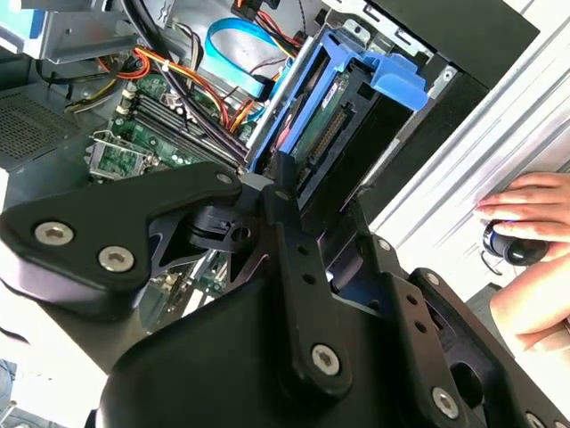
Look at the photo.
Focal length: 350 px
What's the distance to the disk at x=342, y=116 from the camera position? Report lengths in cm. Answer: 13.2
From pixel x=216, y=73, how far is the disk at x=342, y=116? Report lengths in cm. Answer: 9.6
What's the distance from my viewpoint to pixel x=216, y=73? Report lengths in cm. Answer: 19.5
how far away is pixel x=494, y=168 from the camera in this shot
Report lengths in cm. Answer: 39.8
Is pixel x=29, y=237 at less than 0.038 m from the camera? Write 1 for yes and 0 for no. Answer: 0
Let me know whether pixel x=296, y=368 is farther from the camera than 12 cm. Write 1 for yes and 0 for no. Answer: 0
